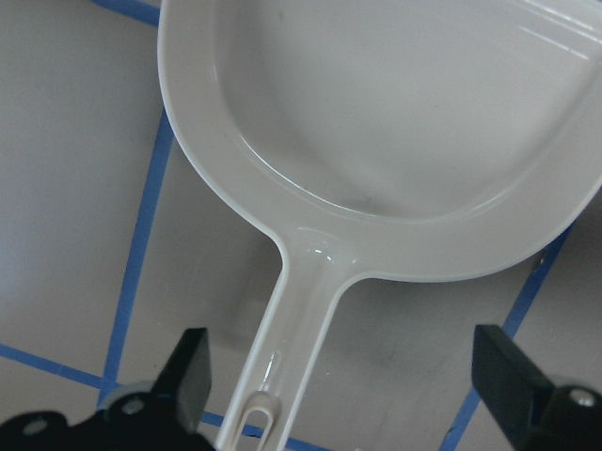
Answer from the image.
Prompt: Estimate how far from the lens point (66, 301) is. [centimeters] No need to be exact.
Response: The depth is 29 cm.

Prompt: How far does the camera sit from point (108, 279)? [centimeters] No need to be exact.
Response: Estimated at 28 cm.

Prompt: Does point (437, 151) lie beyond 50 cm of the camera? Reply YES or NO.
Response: NO

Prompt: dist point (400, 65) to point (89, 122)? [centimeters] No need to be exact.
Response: Roughly 18 cm.

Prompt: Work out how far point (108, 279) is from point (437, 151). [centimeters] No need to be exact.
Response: Estimated: 22 cm.

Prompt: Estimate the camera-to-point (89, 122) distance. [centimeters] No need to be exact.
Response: I'd estimate 26 cm.

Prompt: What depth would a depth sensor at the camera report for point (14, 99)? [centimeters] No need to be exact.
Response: The camera is 25 cm from point (14, 99).

